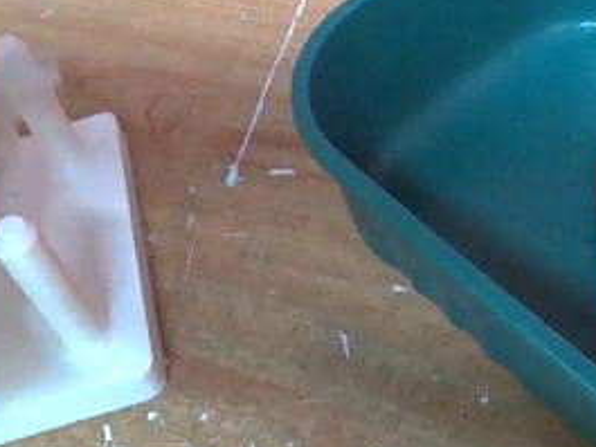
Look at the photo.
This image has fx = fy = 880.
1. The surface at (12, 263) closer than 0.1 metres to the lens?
no
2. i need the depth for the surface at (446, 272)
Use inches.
8.6 inches
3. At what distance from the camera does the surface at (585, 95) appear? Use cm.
31.9 centimetres
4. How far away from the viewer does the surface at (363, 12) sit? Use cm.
27.9 centimetres
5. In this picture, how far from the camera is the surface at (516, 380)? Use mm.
265 millimetres
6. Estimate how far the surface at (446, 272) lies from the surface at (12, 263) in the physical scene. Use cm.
11.7 centimetres
